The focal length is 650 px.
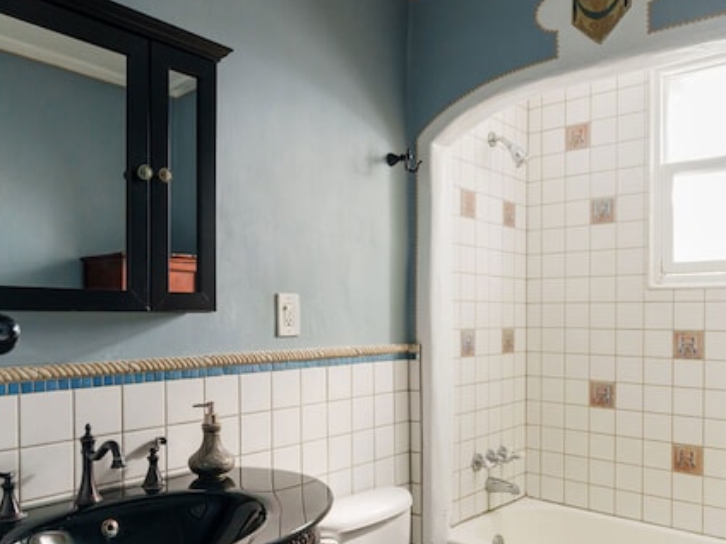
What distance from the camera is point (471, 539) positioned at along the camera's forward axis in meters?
2.45

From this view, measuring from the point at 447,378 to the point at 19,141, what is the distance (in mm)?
1643

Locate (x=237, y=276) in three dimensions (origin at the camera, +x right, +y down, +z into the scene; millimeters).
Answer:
(-361, 14, 1863)

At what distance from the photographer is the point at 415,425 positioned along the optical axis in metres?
2.41

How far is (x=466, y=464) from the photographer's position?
278 centimetres

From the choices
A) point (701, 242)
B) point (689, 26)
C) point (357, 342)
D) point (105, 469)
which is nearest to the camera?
point (105, 469)

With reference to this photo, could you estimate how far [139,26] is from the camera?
156 cm

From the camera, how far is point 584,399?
3049 mm

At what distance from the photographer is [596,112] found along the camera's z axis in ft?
10.1

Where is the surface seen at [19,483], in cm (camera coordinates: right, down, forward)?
(-74, 46, 138)

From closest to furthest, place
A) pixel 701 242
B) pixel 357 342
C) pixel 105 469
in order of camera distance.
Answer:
pixel 105 469, pixel 357 342, pixel 701 242

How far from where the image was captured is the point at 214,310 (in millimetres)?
1727

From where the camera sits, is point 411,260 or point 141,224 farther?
point 411,260

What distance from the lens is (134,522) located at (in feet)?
4.57

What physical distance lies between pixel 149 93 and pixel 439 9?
4.32ft

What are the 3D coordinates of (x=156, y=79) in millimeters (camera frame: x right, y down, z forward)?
(-500, -465, 1597)

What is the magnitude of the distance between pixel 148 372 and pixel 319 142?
943 millimetres

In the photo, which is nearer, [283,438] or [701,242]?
[283,438]

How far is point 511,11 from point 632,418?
183 centimetres

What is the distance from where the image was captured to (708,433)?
8.86 feet

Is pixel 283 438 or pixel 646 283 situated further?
pixel 646 283

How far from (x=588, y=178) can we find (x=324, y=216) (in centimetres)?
155

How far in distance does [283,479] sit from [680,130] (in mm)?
2367
